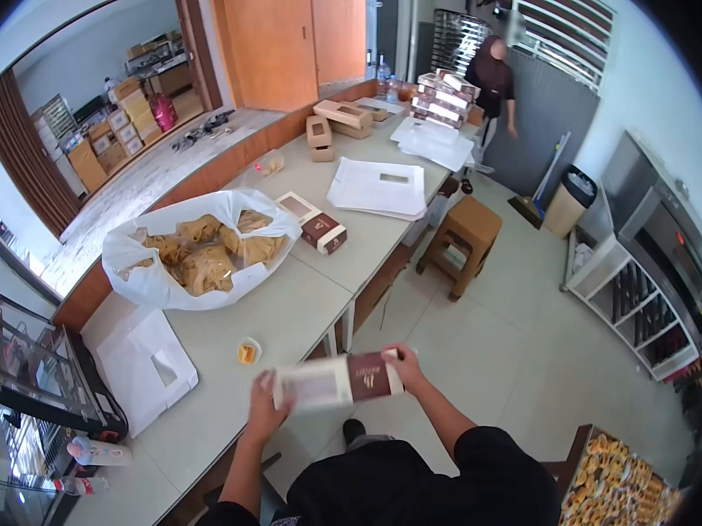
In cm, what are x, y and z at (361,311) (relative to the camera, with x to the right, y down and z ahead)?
(6.9, 31.3, 174.3)

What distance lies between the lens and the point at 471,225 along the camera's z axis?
138.1 centimetres

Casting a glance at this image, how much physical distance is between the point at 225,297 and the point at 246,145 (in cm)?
85.7

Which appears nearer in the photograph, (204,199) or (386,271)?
(204,199)

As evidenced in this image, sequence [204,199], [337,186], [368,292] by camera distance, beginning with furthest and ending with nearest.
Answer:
[368,292], [337,186], [204,199]

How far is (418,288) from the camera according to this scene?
1.836m

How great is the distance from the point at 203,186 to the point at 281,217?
51.4 cm

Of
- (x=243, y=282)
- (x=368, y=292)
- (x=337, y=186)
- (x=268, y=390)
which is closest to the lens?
(x=268, y=390)

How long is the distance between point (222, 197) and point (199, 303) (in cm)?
35.5

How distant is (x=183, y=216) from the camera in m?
0.692

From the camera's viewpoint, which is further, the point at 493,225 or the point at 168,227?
the point at 493,225

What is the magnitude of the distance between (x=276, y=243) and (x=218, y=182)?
552mm

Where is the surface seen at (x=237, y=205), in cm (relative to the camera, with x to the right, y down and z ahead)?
(-35.4, -18.7, 79.1)

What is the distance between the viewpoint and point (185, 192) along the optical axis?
94.1 centimetres

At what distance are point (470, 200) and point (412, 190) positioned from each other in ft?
1.787

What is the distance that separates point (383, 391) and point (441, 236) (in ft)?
4.004

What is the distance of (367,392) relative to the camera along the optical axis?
540 millimetres

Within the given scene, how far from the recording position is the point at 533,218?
2.197m

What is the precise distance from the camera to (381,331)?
1631 millimetres

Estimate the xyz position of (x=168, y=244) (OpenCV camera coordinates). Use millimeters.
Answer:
(-583, -70, 724)

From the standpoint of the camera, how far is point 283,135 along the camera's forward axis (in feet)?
4.222

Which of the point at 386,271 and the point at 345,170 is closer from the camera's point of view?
the point at 345,170

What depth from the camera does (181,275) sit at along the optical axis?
2.463ft
